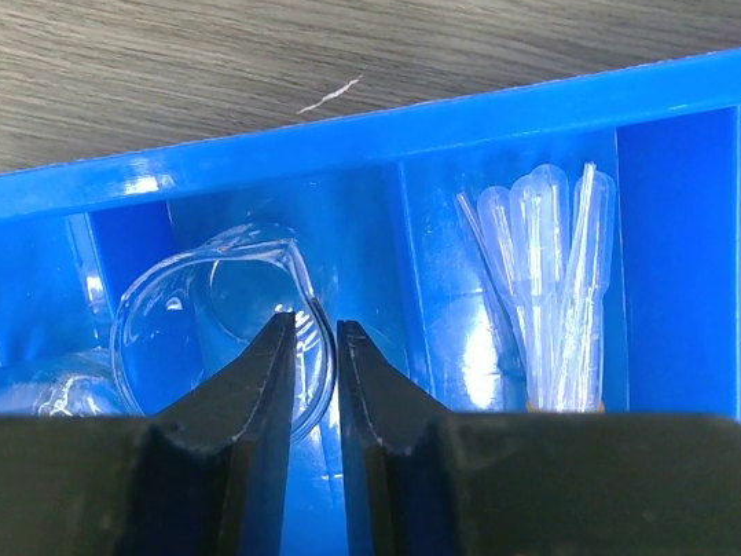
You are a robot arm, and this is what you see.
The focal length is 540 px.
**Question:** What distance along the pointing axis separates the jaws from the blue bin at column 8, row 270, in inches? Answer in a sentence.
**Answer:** In the gripper's forward direction, the gap from the tips to the blue bin at column 8, row 270 measures 1.9 inches.

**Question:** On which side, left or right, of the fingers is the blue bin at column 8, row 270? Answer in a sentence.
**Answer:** To line up with the blue bin at column 8, row 270, the gripper must shift left.

